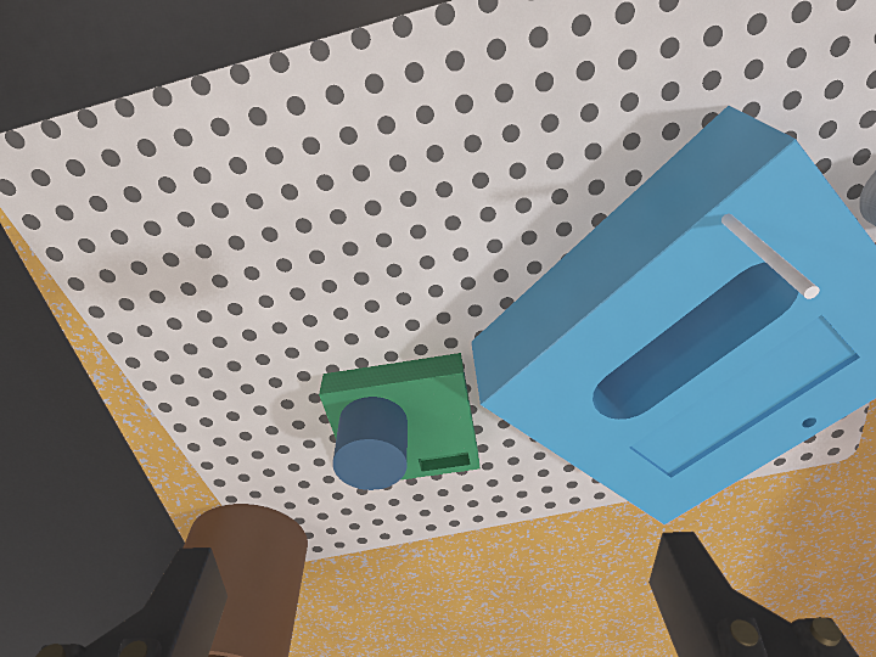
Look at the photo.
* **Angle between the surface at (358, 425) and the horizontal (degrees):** 90
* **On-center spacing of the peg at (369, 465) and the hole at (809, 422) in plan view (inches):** 9.0
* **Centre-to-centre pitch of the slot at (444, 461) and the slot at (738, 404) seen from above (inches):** 6.4
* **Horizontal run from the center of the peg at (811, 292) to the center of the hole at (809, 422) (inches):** 5.4
